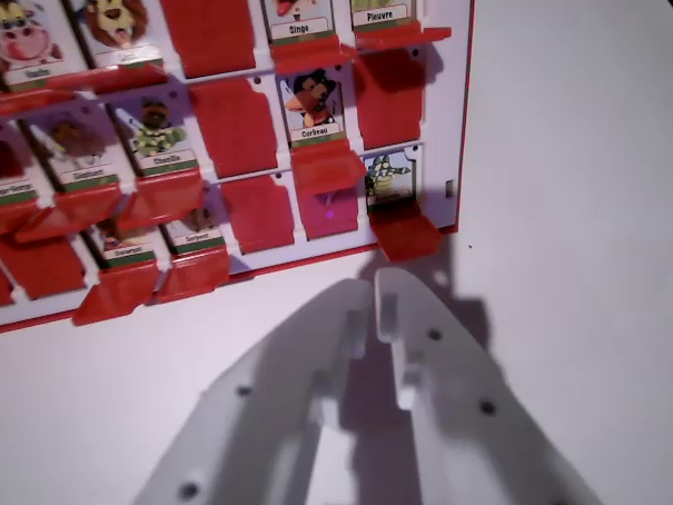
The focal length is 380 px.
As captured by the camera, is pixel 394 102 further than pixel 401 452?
No

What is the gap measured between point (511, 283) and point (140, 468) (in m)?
0.201

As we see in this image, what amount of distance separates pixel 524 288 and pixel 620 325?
50 mm

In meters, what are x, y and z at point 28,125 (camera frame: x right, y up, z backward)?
(-0.114, 0.047, -0.140)

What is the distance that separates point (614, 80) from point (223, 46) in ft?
0.762

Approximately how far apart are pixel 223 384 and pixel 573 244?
0.683 ft

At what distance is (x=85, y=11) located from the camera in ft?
0.409

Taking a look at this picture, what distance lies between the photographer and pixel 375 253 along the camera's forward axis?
204 mm

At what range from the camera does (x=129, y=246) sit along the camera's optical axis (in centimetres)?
17.5

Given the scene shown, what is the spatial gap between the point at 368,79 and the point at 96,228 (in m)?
0.133

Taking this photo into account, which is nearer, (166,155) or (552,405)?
(166,155)

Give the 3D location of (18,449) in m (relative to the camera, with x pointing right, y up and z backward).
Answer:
(-0.147, -0.091, -0.176)

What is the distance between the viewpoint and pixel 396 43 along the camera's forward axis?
0.388 feet

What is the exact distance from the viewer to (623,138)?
0.225m

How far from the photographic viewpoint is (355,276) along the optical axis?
0.201 metres

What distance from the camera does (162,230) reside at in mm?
175

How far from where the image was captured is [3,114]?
119mm

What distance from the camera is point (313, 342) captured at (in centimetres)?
7.5

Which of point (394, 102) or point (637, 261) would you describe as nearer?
point (394, 102)

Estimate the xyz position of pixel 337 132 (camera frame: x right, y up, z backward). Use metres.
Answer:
(0.000, 0.051, -0.163)

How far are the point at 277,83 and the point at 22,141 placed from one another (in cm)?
9.6

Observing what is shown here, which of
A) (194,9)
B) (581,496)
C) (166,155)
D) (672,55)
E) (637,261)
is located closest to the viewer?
(581,496)

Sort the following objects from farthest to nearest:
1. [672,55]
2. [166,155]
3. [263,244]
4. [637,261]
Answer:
[672,55], [637,261], [263,244], [166,155]
